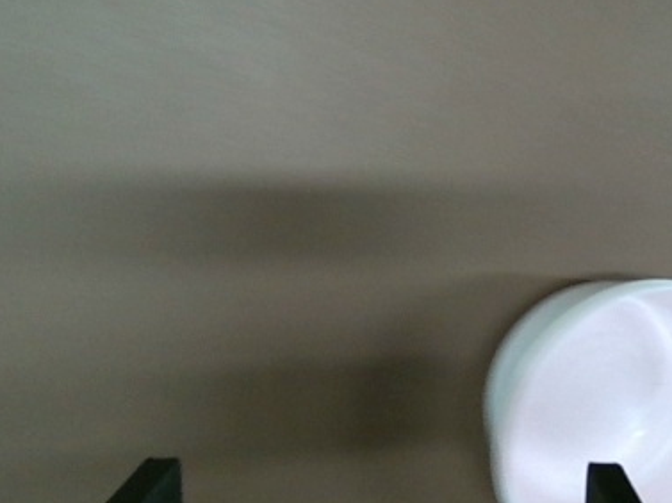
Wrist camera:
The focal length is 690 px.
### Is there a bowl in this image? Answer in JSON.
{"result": true}

